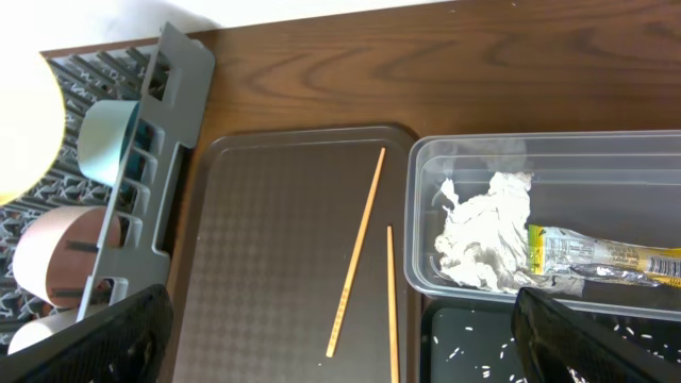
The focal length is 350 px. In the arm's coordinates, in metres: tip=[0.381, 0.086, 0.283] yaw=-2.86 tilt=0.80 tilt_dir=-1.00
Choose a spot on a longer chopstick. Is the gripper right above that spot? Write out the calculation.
Longer chopstick: pixel (379, 165)
Spot straight below the gripper: (415, 311)
Gap right in the picture ≈ -0.033 m
Gap up in the picture ≈ 0.163 m
Picture right, in the arm's axes = (cos(yaw), sin(yaw)) = (cos(-2.86), sin(-2.86)) = (-0.961, -0.278)
Picture up, in the arm's axes = (-sin(yaw), cos(yaw)) = (0.278, -0.961)
Move = gap right · picture right + gap up · picture up = -0.033 · (-0.961, -0.278) + 0.163 · (0.278, -0.961) = (0.077, -0.147) m
New position = tip + move = (0.381, 0.086) + (0.077, -0.147) = (0.458, -0.061) m
Length of the move = √(0.077² + (-0.147)²) = 0.166 m
Lined up (within 0.02 m)? 0.166 ≥ 0.02, so no
